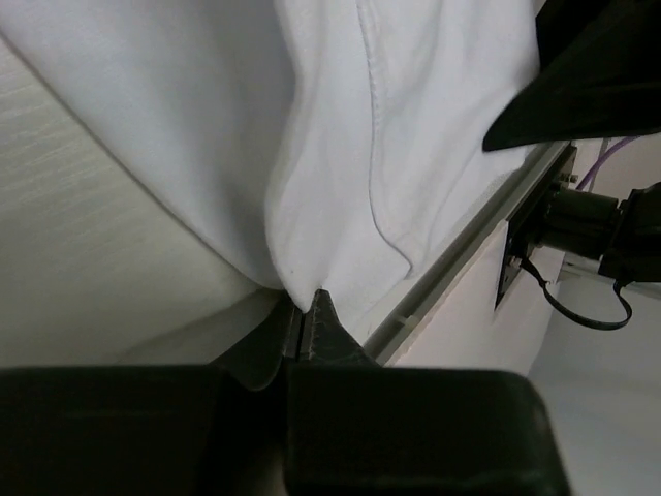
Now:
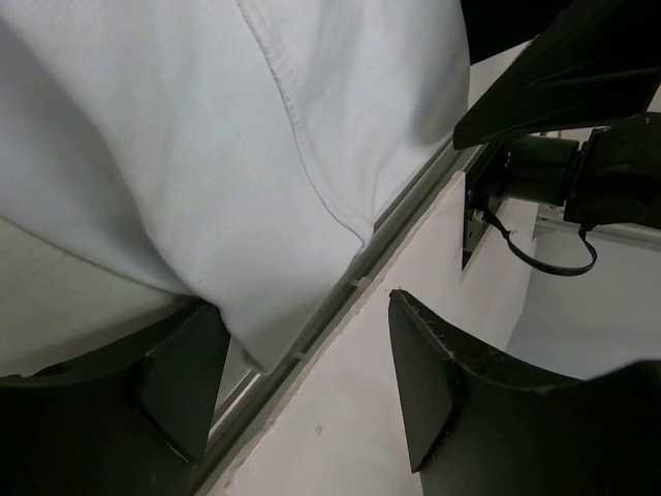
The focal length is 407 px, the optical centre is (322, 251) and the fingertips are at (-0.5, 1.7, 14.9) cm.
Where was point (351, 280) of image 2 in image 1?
[400, 317]
